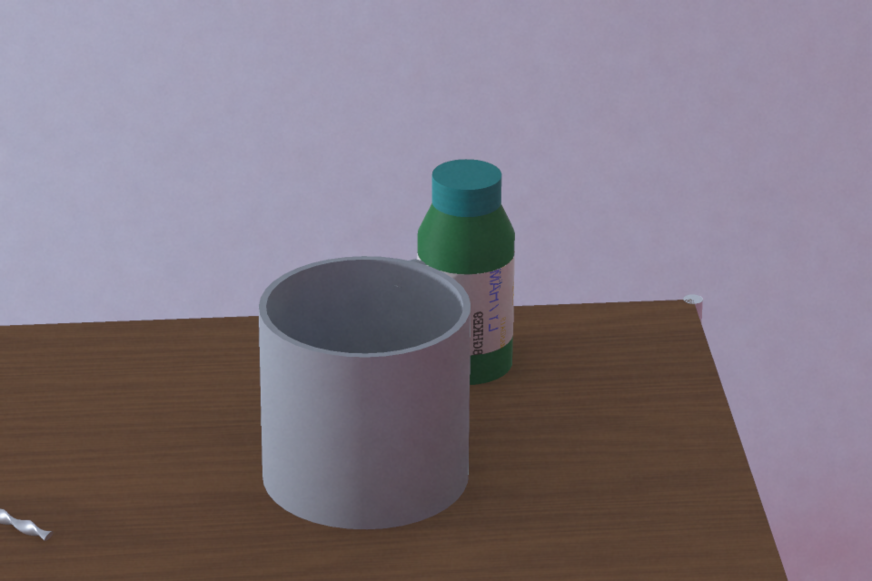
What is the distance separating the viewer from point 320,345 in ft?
4.461

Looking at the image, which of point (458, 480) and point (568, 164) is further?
point (568, 164)

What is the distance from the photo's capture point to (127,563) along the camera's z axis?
128.8cm

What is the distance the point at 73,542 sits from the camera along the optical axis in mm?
1302

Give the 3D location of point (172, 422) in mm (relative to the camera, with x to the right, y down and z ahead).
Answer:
(-113, 57, 1385)

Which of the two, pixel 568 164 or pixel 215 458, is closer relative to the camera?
pixel 215 458

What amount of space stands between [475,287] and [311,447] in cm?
13.2

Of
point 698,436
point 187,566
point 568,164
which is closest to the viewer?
point 187,566

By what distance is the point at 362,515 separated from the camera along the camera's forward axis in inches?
51.50

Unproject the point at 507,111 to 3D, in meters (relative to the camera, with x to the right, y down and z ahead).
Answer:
(0.047, -0.118, 2.124)

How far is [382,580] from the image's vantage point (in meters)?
1.278

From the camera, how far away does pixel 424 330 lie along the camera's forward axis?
1353 mm

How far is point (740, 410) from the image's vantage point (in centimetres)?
226.8

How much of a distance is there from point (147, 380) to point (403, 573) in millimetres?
190

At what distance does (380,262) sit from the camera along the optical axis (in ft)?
4.418

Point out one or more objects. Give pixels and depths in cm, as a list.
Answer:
- bottle (474, 257): 138.6 cm

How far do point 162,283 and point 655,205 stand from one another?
335 mm

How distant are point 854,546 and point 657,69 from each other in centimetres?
42.3
